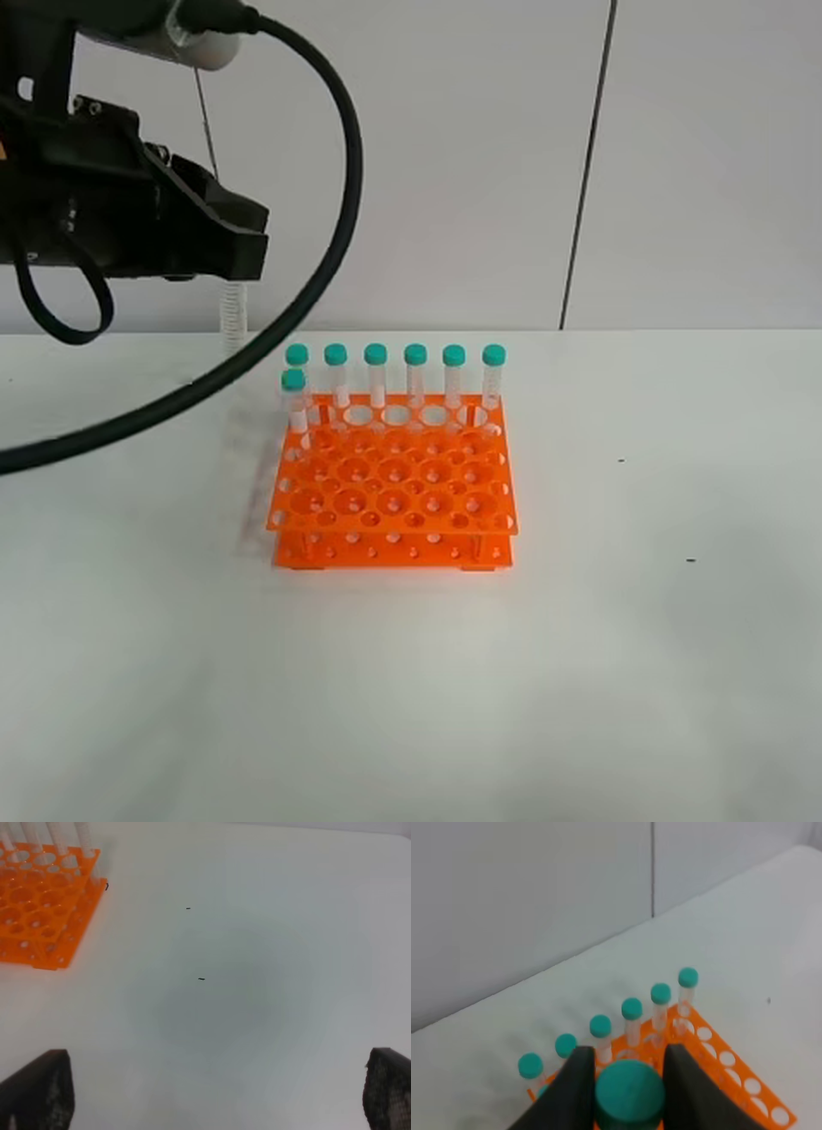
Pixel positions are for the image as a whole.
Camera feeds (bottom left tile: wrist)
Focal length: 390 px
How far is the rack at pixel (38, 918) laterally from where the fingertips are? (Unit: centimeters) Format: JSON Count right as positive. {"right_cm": -19.7}
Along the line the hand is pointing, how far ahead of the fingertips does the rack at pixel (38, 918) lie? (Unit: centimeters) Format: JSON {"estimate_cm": 35.2}
